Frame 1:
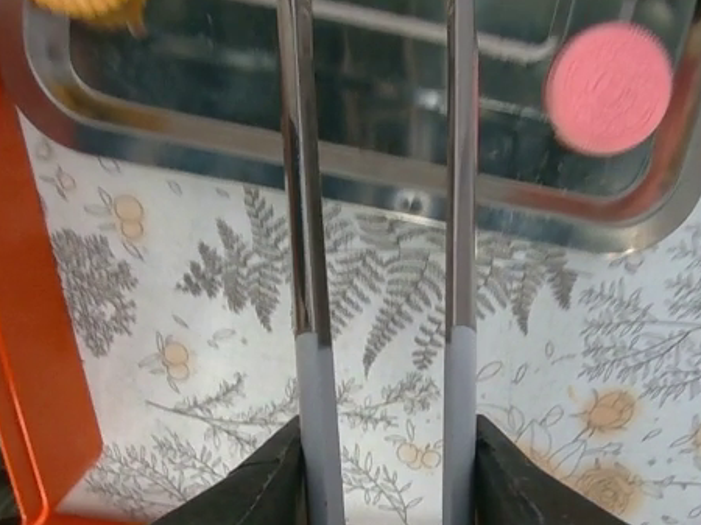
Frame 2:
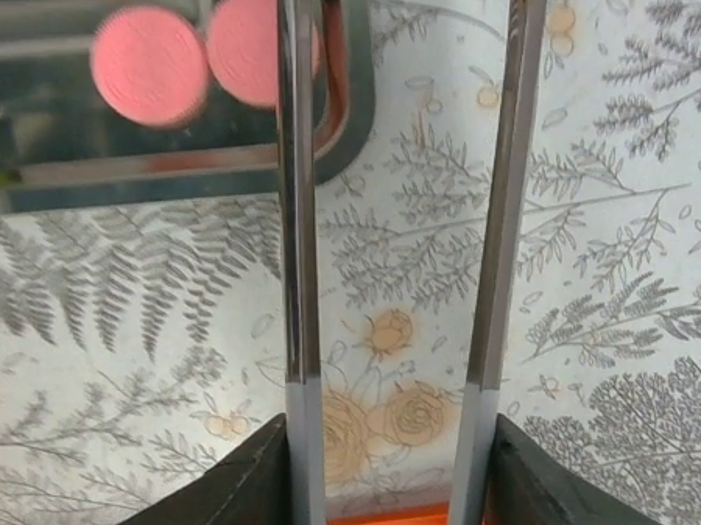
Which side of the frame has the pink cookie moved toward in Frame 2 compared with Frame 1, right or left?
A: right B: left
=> B
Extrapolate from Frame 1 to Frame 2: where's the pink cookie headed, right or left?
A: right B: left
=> B
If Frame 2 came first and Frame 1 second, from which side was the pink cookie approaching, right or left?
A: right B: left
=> B
